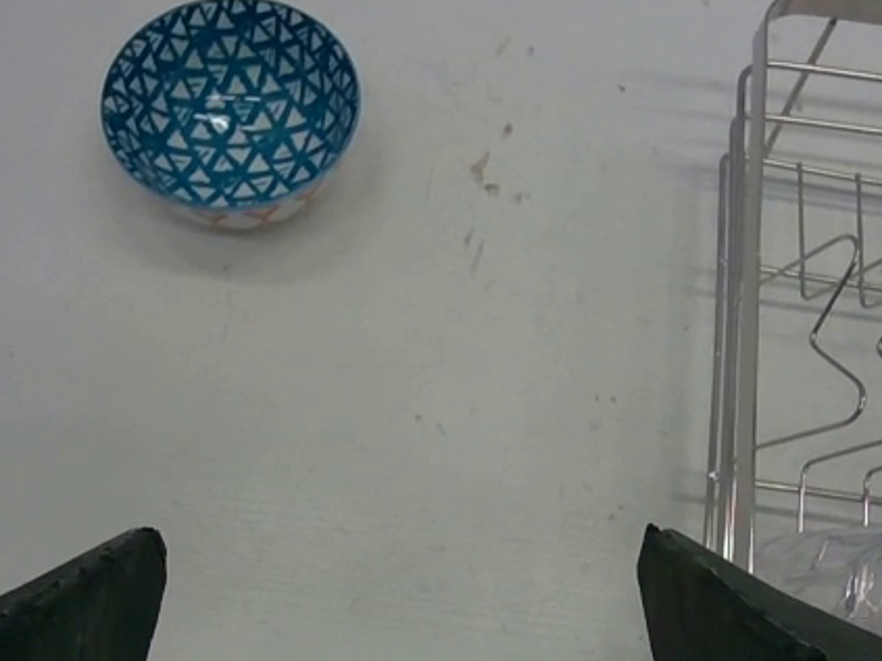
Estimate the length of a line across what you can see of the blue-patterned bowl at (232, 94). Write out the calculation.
Physical size ≈ 10.7 cm
Opposite edges: (173, 200), (289, 7)
Size in the image = √((289 − 173)² + (200 − 7)²) = 225 px
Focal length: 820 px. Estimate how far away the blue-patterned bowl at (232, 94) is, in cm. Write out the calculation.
Depth = focal length × physical size ÷ size in the image = 820 × 10.7 ÷ 225 = 39.0 cm
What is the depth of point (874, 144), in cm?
43.9
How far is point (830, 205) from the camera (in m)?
0.43
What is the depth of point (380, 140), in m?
0.43
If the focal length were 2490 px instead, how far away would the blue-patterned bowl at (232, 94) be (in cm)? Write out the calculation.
Depth = focal length × physical size ÷ size in the image = 2490 × 10.7 ÷ 225 = 118.4 cm
